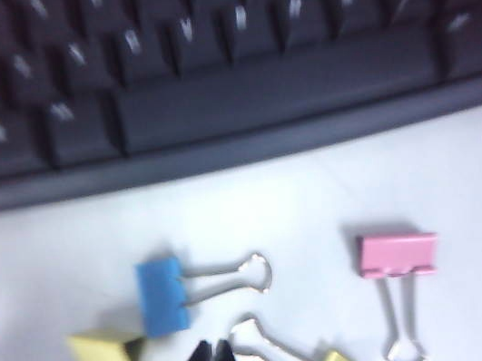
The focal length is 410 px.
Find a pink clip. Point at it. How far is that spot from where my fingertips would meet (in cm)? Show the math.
Where the fingertips would meet: at (216, 353), depth ≈ 9.5 cm
Pink clip: at (388, 255), depth ≈ 14.6 cm
Ahead = object depth − fingertip depth = 14.6 − 9.5 = 5.1 cm
Right of the fingertips ≈ 5.6 cm
Down from the fingertips ≈ -1.4 cm
Straight-line distance = √(ahead² + right² + down²) = √(5.1² + 5.6² + (-1.4)²) = 7.7 cm
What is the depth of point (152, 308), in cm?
14.2
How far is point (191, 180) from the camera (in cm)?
15.9
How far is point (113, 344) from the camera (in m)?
0.130
